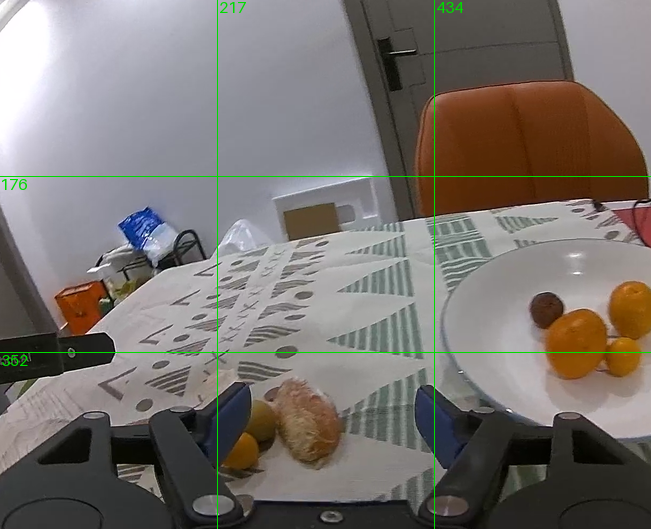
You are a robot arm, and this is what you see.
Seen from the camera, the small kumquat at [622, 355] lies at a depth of 180 mm.
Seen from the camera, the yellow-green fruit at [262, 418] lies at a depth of 235 mm.
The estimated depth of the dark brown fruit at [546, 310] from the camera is 241 mm.
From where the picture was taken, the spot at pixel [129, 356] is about 382 mm away.
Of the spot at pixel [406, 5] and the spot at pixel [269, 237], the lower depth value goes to the spot at pixel [406, 5].
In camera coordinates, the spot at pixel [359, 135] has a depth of 1621 mm.
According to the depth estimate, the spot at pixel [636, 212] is 380 mm from the camera.
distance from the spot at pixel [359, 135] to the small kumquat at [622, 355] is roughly 1558 mm
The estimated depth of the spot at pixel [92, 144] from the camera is 1862 mm.
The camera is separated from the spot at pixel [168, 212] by 1952 mm.
